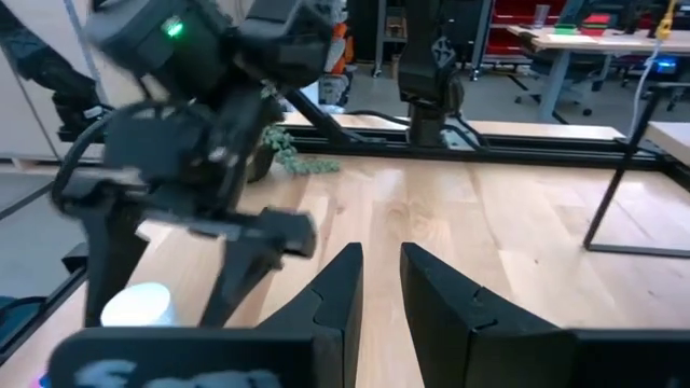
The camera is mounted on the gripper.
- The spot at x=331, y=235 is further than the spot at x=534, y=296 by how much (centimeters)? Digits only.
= 7.5
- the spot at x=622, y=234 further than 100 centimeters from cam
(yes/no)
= No
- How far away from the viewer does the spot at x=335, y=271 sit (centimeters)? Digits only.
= 8.3
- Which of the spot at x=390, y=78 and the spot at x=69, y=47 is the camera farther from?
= spot at x=390, y=78
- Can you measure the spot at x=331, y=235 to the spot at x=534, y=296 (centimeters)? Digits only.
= 21.5
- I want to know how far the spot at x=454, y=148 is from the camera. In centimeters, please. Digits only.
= 55.6
